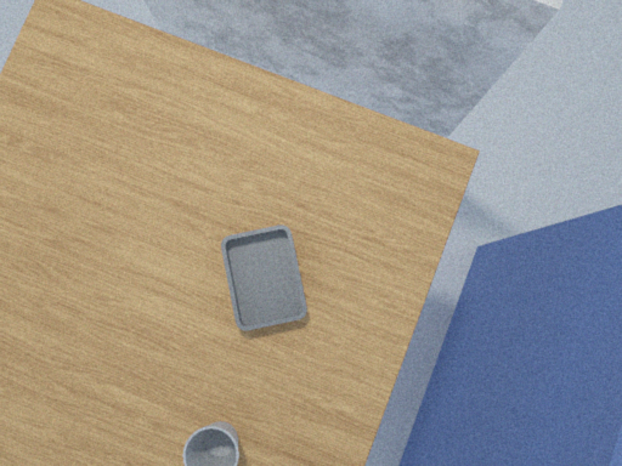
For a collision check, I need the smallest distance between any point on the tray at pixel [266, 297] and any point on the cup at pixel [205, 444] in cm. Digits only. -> 14.1
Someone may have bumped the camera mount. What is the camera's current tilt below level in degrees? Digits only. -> 84
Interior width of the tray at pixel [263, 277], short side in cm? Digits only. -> 9.8
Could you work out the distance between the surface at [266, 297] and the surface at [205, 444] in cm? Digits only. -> 24.4
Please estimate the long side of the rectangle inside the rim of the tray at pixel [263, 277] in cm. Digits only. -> 13.6
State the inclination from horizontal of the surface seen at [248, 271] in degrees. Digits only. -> 0
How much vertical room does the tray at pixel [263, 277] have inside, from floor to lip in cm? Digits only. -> 2.6
